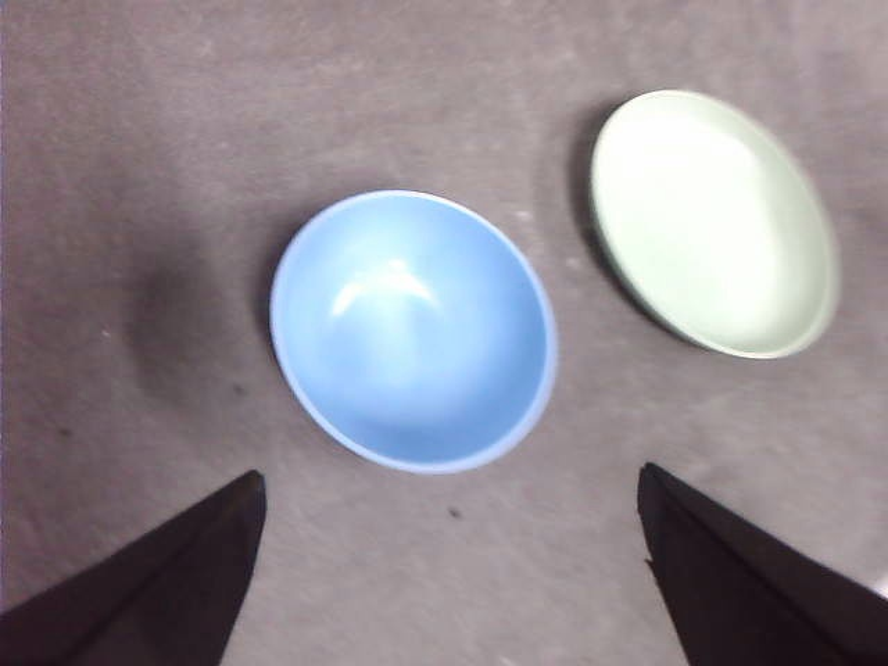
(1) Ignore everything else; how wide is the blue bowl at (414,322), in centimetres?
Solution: 13.9 cm.
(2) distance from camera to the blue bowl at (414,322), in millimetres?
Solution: 340 mm.
